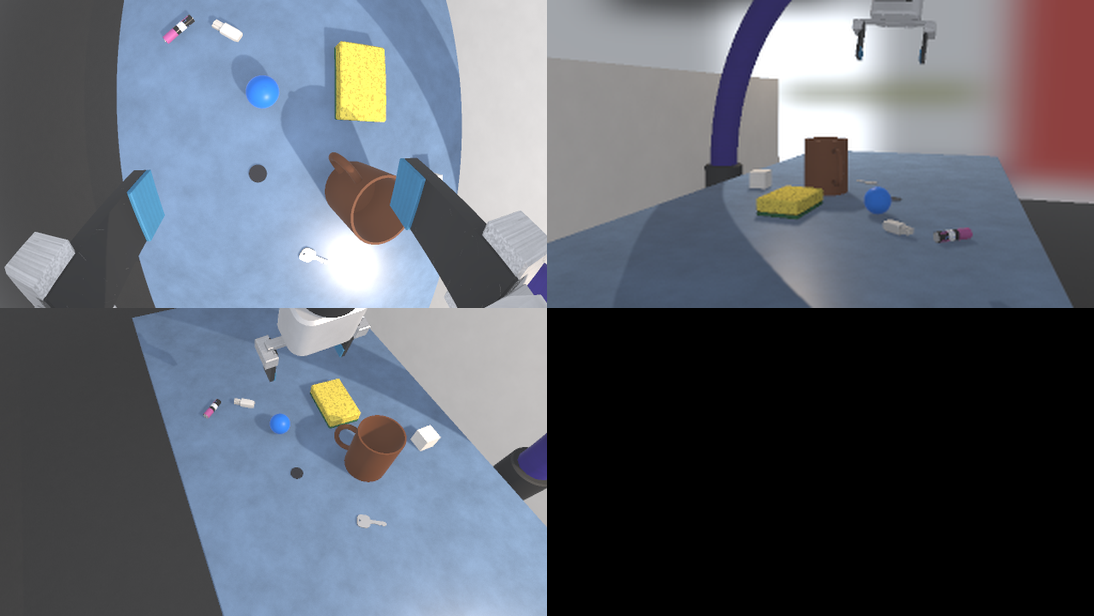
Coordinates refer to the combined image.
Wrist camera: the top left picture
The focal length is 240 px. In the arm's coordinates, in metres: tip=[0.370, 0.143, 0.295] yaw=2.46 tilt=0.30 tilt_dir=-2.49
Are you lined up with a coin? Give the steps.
Coin: pixel (257, 173)
Going straight down, the gripper lands at: (261, 142)
Error right in the picture ≈ -0.007 m
Error up in the picture ≈ -0.042 m
Picture right, in the arm's axes = (cos(yaw), sin(yaw)) = (cos(2.46), sin(2.46)) = (-0.777, 0.630)
Picture up, in the arm's axes = (-sin(yaw), cos(yaw)) = (-0.630, -0.777)
Move = error right × picture right + error up × picture up = -0.007 × (-0.777, 0.630) + (-0.042) × (-0.630, -0.777) = (0.032, 0.028) m
Target = tip + move = (0.370, 0.143) + (0.032, 0.028) = (0.402, 0.171) m
Length of the move = √(0.032² + 0.028²) = 0.043 m
Lined up (within 0.02 m)? 0.043 ≥ 0.02, so no
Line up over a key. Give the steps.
Key: pixel (311, 256)
Going straight down, the gripper lands at: (261, 142)
Error right in the picture ≈ 0.069 m
Error up in the picture ≈ -0.181 m
Picture right, in the arm's axes = (cos(yaw), sin(yaw)) = (cos(2.46), sin(2.46)) = (-0.777, 0.630)
Picture up, in the arm's axes = (-sin(yaw), cos(yaw)) = (-0.630, -0.777)
Move = error right × picture right + error up × picture up = 0.069 × (-0.777, 0.630) + (-0.181) × (-0.630, -0.777) = (0.060, 0.184) m
Target = tip + move = (0.370, 0.143) + (0.060, 0.184) = (0.430, 0.327) m
Length of the move = √(0.060² + 0.184²) = 0.194 m
Already lined up (within 0.02 m)? 0.194 ≥ 0.02, so no
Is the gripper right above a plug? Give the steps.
Plug: pixel (227, 31)
Going straight down, the gripper lands at: (261, 142)
Error right in the picture ≈ -0.039 m
Error up in the picture ≈ 0.155 m
Picture right, in the arm's axes = (cos(yaw), sin(yaw)) = (cos(2.46), sin(2.46)) = (-0.777, 0.630)
Picture up, in the arm's axes = (-sin(yaw), cos(yaw)) = (-0.630, -0.777)
Move = error right × picture right + error up × picture up = -0.039 × (-0.777, 0.630) + 0.155 × (-0.630, -0.777) = (-0.067, -0.145) m
Target = tip + move = (0.370, 0.143) + (-0.067, -0.145) = (0.303, -0.002) m
Length of the move = √((-0.067)² + (-0.145)²) = 0.160 m
Lined up (within 0.02 m)? 0.160 ≥ 0.02, so no
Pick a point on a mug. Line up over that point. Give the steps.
Mug: pixel (370, 203)
Going straight down, the gripper lands at: (261, 142)
Error right in the picture ≈ 0.161 m
Error up in the picture ≈ -0.100 m
Picture right, in the arm's axes = (cos(yaw), sin(yaw)) = (cos(2.46), sin(2.46)) = (-0.777, 0.630)
Picture up, in the arm's axes = (-sin(yaw), cos(yaw)) = (-0.630, -0.777)
Move = error right × picture right + error up × picture up = 0.161 × (-0.777, 0.630) + (-0.100) × (-0.630, -0.777) = (-0.062, 0.179) m
Target = tip + move = (0.370, 0.143) + (-0.062, 0.179) = (0.308, 0.322) m
Length of the move = √((-0.062)² + 0.179²) = 0.189 m
Already lined up (within 0.02 m)? 0.189 ≥ 0.02, so no
